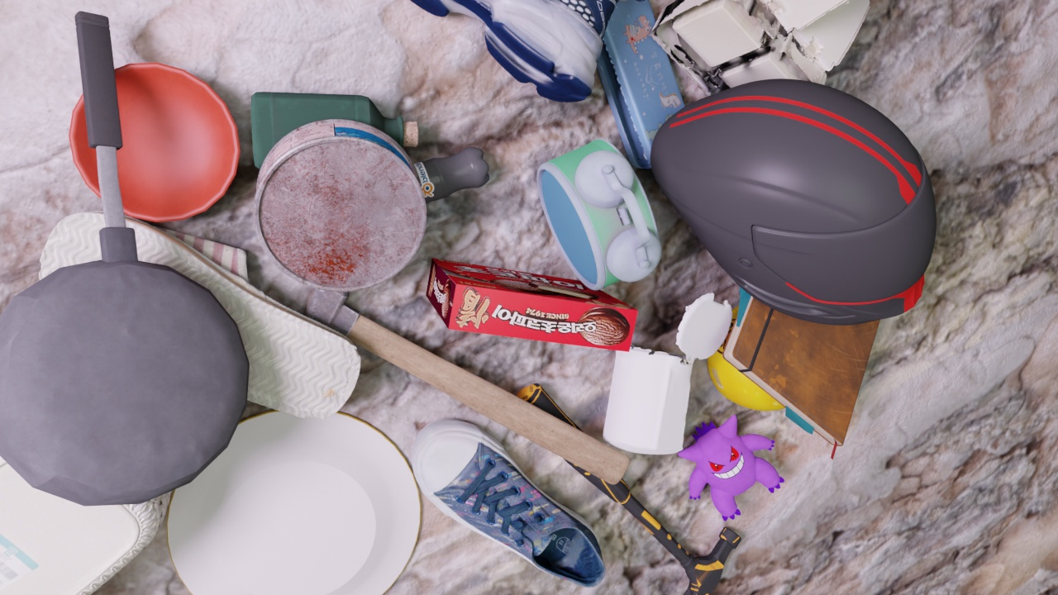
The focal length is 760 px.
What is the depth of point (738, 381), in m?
0.74
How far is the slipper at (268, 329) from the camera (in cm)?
63.6
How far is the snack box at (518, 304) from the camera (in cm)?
66.1
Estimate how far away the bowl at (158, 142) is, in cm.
60.7
